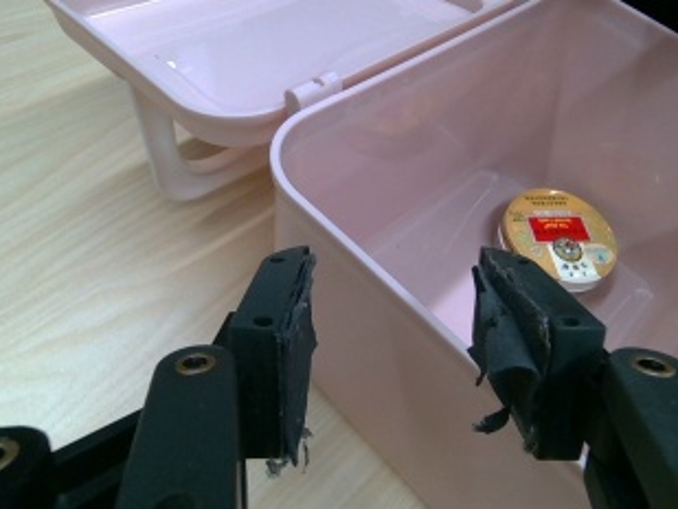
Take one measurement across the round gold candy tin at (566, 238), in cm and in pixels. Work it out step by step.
Physical size ≈ 6.8 cm
Opposite edges: (512, 203), (611, 268)
Apparent size = √((611 − 512)² + (268 − 203)²) = 118 px
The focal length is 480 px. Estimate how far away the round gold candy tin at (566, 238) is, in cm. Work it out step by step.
Depth = focal length × physical size / apparent size = 480 × 6.8 / 118 = 27.7 cm
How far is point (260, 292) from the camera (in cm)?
8.7
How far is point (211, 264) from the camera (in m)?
0.26
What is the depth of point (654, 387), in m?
0.07
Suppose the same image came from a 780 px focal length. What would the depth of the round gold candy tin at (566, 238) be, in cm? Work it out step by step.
Depth = focal length × physical size / apparent size = 780 × 6.8 / 118 = 44.9 cm
